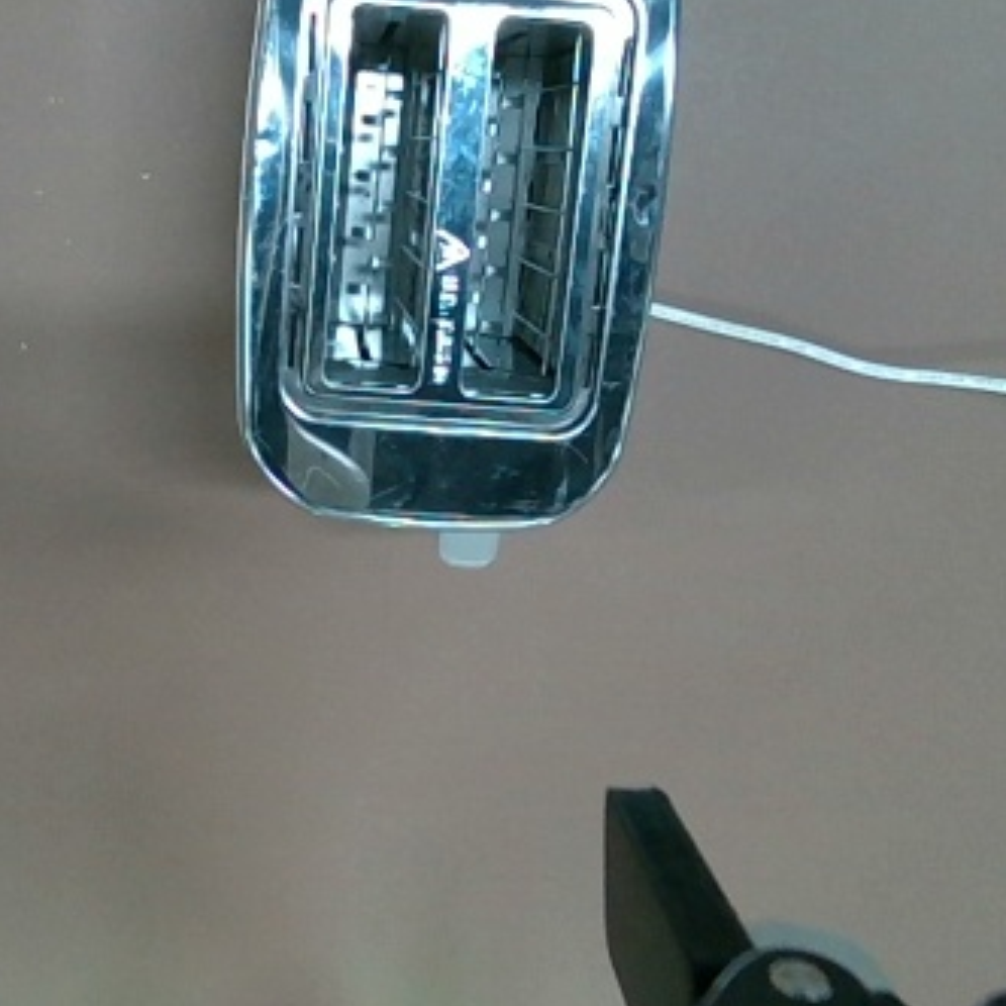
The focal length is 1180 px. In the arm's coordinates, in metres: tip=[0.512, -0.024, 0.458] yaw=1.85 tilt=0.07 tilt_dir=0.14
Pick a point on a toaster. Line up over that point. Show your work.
Toaster: pixel (459, 274)
Spot straight below the gripper: (307, 407)
Offset right in the image ≈ 0.057 m
Offset up in the image ≈ 0.049 m
Image right, in the arm's axes = (cos(yaw), sin(yaw)) = (cos(1.85), sin(1.85)) = (-0.276, 0.961)
Image up, in the arm's axes = (-sin(yaw), cos(yaw)) = (-0.961, -0.276)
Move = offset right · image right + offset up · image up = 0.057 · (-0.276, 0.961) + 0.049 · (-0.961, -0.276) = (-0.063, 0.041) m
Target = tip + move = (0.512, -0.024) + (-0.063, 0.041) = (0.449, 0.017) m
Length of the move = √((-0.063)² + 0.041²) = 0.075 m
Already lined up (within 0.02 m)? 0.075 ≥ 0.02, so no
